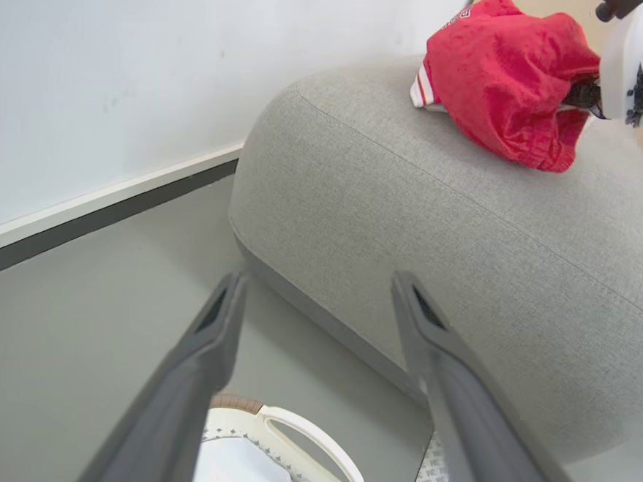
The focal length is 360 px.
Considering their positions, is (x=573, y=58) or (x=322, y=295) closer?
(x=573, y=58)

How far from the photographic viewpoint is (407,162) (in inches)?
14.90

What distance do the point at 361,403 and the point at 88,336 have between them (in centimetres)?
38.7

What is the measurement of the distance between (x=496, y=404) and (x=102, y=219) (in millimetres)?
642

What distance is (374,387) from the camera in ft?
1.772

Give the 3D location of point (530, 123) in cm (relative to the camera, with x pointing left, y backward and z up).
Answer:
(-20.9, -36.3, 11.8)

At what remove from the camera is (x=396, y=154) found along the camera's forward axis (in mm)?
382

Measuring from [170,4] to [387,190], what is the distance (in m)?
0.390

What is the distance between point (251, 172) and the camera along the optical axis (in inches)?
18.09

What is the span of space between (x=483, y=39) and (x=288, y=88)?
217mm

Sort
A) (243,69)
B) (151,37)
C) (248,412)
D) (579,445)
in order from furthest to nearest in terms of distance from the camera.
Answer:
1. (243,69)
2. (151,37)
3. (579,445)
4. (248,412)

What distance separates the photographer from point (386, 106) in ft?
1.363

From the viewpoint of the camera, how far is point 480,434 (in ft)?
0.205

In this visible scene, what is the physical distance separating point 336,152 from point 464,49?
6.61 inches

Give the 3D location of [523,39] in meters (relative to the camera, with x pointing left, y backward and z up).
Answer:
(-0.194, -0.348, 0.194)

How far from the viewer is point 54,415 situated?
37.4 cm

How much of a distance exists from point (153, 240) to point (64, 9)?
1.126ft

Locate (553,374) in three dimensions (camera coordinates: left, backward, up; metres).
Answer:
(-0.231, -0.352, -0.133)

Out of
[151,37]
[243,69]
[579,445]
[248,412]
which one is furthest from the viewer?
[243,69]

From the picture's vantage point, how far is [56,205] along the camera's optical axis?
497 millimetres

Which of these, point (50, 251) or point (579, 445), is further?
point (50, 251)

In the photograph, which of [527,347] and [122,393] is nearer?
[527,347]

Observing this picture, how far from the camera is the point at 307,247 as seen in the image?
44.7 cm
